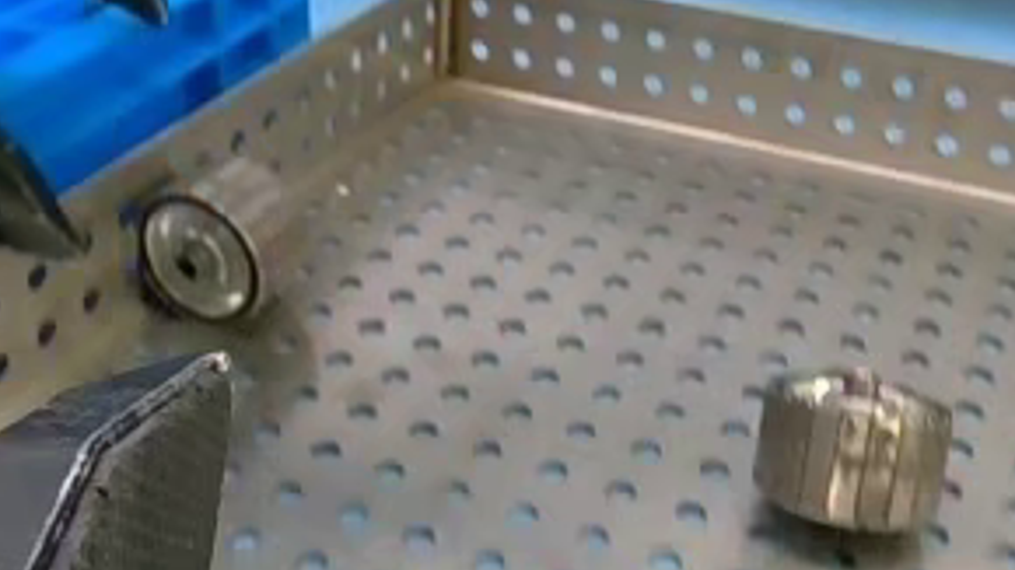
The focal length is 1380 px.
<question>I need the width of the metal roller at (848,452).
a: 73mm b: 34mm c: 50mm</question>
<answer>b</answer>
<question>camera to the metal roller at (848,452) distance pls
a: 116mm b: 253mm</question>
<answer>b</answer>
